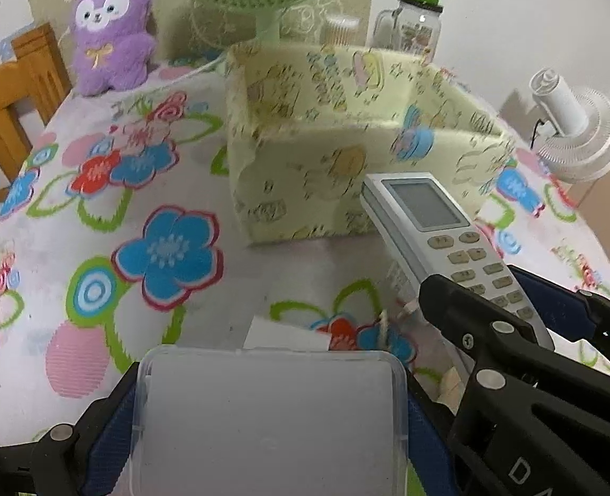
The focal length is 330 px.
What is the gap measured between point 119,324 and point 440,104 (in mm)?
318

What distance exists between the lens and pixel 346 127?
162 mm

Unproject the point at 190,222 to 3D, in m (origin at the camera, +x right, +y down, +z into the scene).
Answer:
(-0.089, -0.021, 0.244)

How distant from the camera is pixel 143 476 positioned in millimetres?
69

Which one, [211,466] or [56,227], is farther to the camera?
[56,227]

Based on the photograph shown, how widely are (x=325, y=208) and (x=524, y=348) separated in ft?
0.517

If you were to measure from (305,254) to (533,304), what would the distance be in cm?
15.7

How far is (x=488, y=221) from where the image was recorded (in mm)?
278

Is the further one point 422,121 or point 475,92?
point 475,92

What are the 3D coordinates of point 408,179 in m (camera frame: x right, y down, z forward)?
(0.056, -0.038, 0.168)

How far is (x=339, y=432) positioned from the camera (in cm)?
8.2

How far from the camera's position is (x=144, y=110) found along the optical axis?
0.351m

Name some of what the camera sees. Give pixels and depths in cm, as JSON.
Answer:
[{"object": "frosted plastic box", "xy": [268, 442], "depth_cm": 7.9}]

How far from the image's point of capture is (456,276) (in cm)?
12.3

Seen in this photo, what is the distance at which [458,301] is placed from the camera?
0.339 feet

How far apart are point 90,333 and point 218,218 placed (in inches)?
5.17

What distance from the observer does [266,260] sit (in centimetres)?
22.9

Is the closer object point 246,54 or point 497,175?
point 497,175
